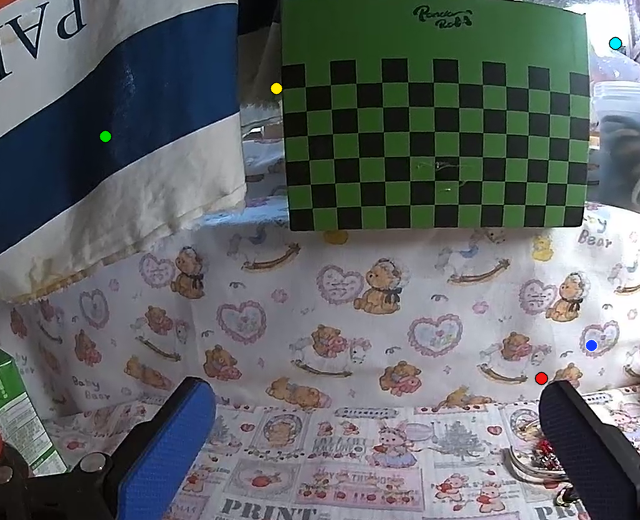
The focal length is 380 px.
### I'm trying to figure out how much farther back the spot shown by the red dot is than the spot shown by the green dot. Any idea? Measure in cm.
6.7 centimetres

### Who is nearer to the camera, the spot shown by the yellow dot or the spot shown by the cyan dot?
The spot shown by the yellow dot

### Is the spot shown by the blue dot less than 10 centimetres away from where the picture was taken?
No

